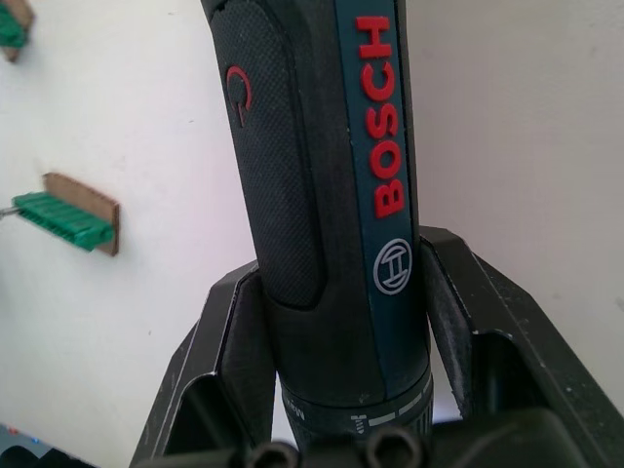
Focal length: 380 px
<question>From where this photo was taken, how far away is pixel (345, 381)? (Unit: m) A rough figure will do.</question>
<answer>0.08 m</answer>
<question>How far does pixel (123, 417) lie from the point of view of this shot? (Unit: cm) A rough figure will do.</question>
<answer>17 cm</answer>
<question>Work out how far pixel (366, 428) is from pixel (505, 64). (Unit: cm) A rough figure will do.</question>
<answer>8 cm</answer>
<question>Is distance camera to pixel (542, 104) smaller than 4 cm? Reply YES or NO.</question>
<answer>NO</answer>
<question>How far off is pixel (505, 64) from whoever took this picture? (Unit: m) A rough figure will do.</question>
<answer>0.08 m</answer>
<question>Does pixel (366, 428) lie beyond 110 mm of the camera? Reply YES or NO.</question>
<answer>NO</answer>
